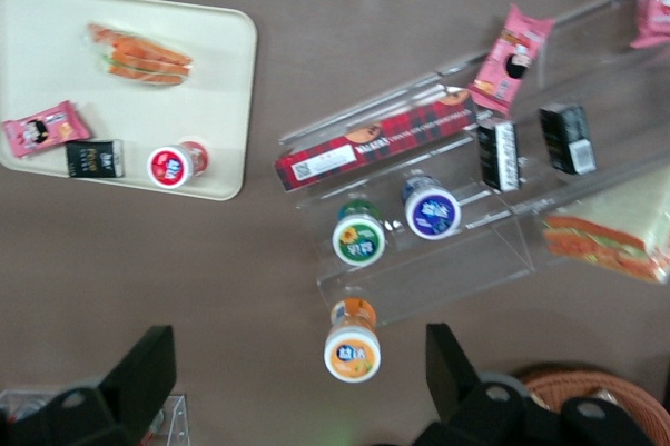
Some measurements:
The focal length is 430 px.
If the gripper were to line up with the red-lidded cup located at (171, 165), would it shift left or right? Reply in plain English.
From what I can see, left.
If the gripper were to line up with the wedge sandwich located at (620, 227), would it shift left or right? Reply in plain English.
From what I can see, right.
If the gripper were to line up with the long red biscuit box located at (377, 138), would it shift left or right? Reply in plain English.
From what I can see, right.
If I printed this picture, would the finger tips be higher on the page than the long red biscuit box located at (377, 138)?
No.
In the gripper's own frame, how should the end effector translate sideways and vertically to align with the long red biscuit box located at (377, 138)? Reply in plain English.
The sideways and vertical offset from the gripper's axis to the long red biscuit box located at (377, 138) is 6.1 cm to the right and 5.8 cm up.
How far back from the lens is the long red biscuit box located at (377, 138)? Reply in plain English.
The camera is 49.3 cm from the long red biscuit box located at (377, 138).
